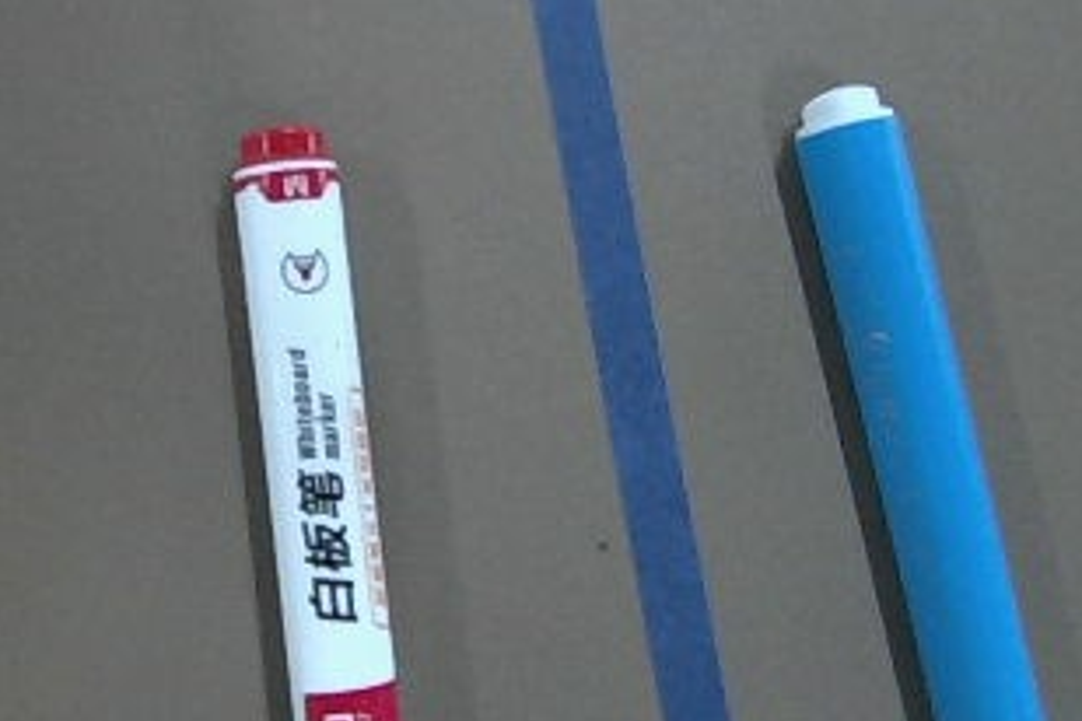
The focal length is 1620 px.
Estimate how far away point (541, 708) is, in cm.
24.1
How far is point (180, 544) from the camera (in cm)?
24.0
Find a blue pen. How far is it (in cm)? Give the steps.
Pixel: (852, 148)
Edge pixels: (897, 559), (999, 534)
Apparent span = sqrt((999 - 897)^2 + (559 - 534)^2) = 105 px
True span: about 1.5 cm
Distance = focal length * true span / apparent span = 1620 * 1.5 / 105 = 23.1 cm
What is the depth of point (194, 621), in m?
0.239
